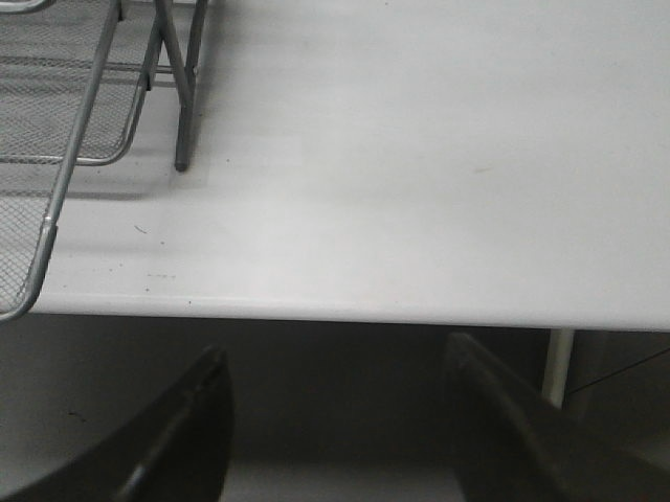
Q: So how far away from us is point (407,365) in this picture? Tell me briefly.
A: Looks like 87.5 cm.
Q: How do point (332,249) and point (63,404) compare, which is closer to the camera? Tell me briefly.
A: Closer: point (332,249)
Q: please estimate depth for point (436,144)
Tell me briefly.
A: Depth: 43.1 cm.
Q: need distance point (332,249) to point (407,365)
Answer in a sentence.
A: My estimate is 54.7 cm.
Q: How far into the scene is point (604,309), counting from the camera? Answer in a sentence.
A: The depth is 37.0 cm.
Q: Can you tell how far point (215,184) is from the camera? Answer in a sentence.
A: Its depth is about 40.8 cm.
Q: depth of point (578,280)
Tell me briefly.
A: 37.9 cm or so.
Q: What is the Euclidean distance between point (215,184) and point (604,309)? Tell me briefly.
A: Estimated: 30.4 cm.
